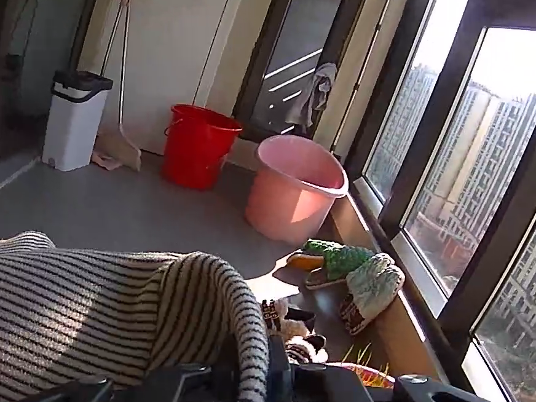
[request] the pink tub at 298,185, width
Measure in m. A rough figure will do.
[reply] Roughly 0.35 m.
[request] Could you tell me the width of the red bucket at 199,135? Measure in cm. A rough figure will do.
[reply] It measures about 29 cm.
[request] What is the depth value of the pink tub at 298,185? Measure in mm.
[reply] 1792 mm or so.
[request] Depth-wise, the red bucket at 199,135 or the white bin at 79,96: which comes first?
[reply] Closer: the white bin
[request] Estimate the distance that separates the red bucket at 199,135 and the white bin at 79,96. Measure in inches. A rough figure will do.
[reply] Straight line: 22 in.
